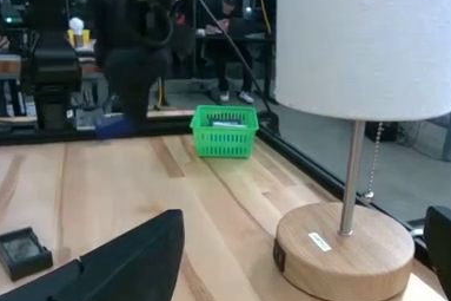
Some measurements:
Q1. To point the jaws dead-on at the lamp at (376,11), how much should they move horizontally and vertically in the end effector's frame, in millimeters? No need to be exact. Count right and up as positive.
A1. [55, 63]

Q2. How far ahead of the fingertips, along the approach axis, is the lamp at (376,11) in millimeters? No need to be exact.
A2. 175

